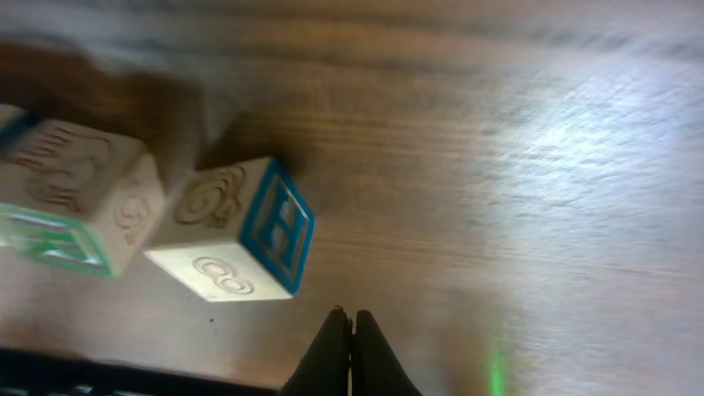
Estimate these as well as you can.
Can you tell how far point (22, 363) is from the camera (millimeters)? A rough figure will do. Digits only. 349
Find the depth of point (64, 53). Answer in millimeters. A rough figure will do. Digits only. 89
What is the depth value of point (123, 84) (millimeters)? A rough figure will do. Digits only. 93
Range to point (85, 189) (millimeters)? A rough figure will do. Digits only. 94
